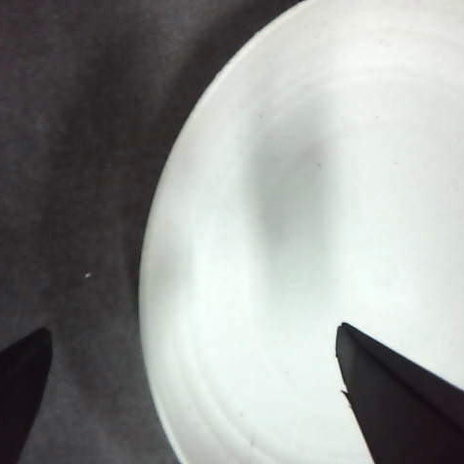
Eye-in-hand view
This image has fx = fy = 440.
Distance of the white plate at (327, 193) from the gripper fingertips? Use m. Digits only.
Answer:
0.077
